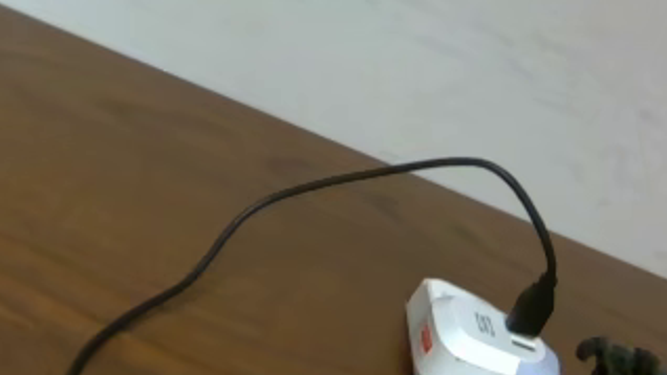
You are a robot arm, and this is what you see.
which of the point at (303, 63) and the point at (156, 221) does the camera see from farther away The point at (303, 63).
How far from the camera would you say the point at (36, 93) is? Roughly 47.5 cm.
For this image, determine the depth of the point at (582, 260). Roughly 61.2 cm.
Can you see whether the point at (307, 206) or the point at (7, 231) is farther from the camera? The point at (307, 206).
